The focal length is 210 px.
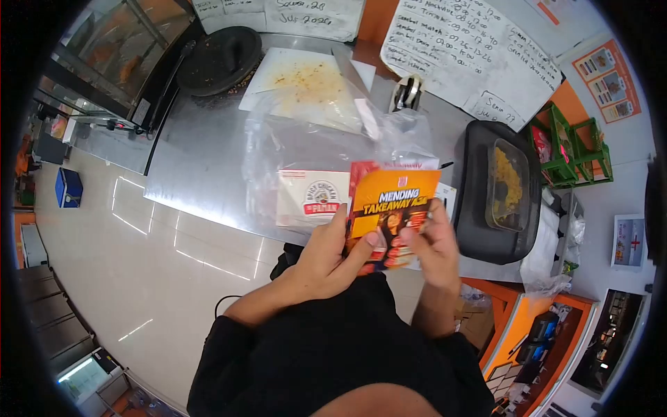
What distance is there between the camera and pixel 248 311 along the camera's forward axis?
10.99 inches

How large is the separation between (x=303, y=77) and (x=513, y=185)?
76.8 centimetres

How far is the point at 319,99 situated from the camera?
51.6 centimetres

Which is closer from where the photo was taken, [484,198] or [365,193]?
[365,193]

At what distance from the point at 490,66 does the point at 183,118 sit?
958 mm

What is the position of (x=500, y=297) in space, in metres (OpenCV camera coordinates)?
(0.734, 0.392, 0.690)

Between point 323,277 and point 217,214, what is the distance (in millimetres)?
402

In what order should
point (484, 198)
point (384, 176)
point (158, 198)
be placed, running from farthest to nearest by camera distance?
point (484, 198) > point (158, 198) > point (384, 176)

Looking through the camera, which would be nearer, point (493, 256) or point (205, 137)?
point (205, 137)

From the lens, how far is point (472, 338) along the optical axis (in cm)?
108.9

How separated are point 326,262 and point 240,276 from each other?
4.488ft

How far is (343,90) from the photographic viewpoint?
525mm

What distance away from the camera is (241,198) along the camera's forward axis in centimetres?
50.2

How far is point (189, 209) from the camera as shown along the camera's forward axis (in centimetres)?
47.6

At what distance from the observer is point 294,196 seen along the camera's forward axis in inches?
15.52

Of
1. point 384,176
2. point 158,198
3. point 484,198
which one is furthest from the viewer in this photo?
point 484,198

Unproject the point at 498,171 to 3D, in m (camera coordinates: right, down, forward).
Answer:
(0.542, -0.132, 0.556)

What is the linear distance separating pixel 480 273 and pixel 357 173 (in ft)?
3.004

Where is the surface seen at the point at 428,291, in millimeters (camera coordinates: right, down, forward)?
(152, 135, 315)

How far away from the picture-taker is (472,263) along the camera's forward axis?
80.4 centimetres

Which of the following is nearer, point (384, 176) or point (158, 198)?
point (384, 176)

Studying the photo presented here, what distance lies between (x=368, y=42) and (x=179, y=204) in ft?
2.589

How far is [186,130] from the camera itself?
1.623 ft
